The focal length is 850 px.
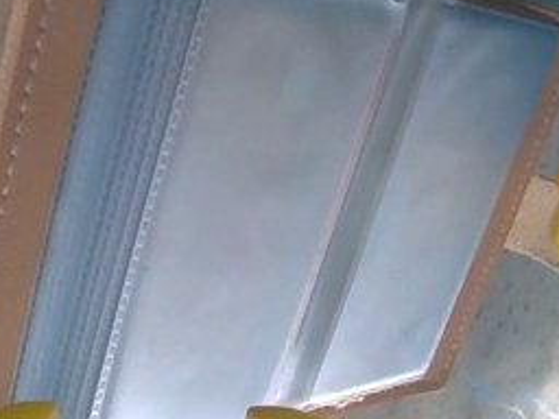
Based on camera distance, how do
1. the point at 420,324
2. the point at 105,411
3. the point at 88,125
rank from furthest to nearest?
the point at 420,324 > the point at 105,411 > the point at 88,125

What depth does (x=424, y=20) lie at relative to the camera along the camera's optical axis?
165mm

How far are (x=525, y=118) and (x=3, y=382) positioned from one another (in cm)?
14.2

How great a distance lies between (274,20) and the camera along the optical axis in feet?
0.413

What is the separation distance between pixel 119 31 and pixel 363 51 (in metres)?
0.052

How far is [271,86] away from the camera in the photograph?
132 millimetres

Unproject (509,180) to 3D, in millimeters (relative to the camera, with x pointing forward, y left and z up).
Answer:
(222, -56, 8)

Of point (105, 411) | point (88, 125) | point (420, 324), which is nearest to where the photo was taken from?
point (88, 125)

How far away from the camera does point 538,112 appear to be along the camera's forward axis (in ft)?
0.709

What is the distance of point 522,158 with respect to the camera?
8.72 inches

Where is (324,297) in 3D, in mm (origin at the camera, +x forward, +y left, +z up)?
(178, -8, -18)

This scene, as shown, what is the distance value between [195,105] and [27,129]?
0.025 meters

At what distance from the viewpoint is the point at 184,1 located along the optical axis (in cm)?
11.2

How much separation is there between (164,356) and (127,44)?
0.180ft

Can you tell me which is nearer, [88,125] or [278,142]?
[88,125]

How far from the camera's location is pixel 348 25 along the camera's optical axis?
0.141 m

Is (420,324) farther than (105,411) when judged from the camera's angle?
Yes

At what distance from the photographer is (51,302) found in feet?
0.404

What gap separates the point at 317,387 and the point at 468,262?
0.182ft

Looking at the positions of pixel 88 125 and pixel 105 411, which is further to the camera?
pixel 105 411

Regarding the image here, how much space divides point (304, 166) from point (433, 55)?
4.2 cm

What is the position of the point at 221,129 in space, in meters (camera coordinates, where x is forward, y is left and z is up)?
(0.127, 0.009, 0.012)

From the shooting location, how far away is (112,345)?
13.0cm
